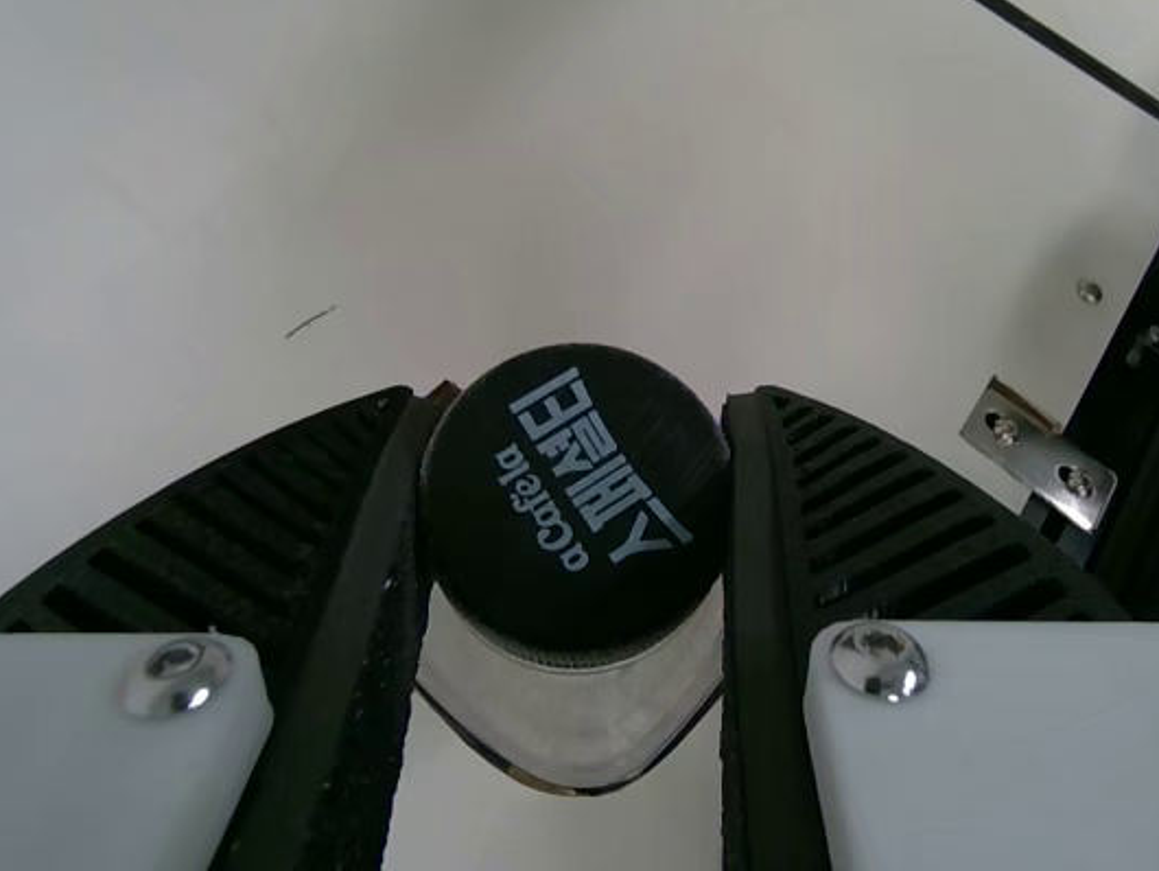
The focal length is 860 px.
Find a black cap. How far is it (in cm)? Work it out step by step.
Location: (578, 486)
Edges: (575, 346), (575, 657)
Apparent size = 657 - 346 = 311 px
True size: about 4.0 cm
Distance from the camera = focal length * true size / apparent size = 860 * 4.0 / 311 = 11.1 cm
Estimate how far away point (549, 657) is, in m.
0.10
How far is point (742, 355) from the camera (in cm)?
37.3
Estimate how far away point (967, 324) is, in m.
0.40
